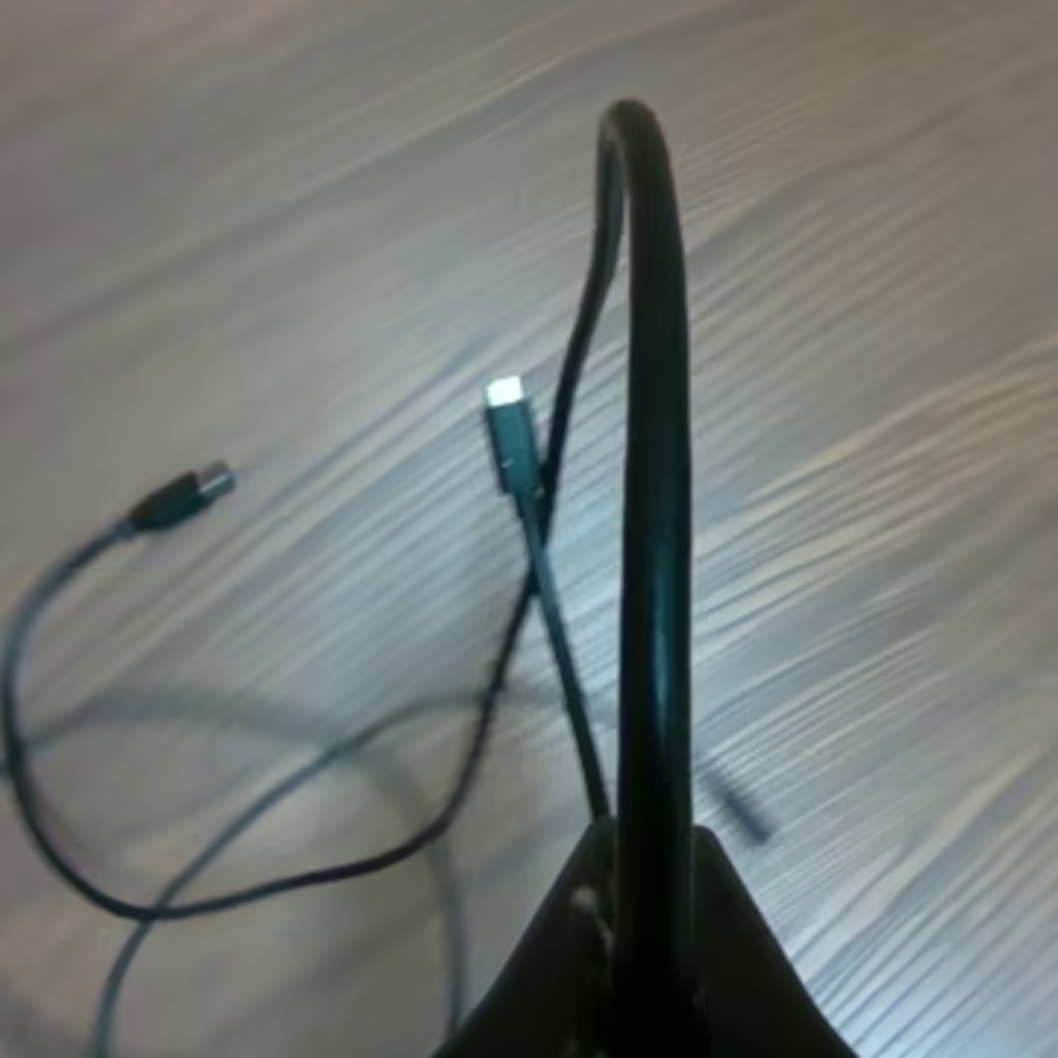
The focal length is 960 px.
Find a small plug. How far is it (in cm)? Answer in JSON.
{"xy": [195, 489], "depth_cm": 39.1}
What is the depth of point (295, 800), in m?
0.38
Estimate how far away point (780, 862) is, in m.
0.41
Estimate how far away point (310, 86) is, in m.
0.43
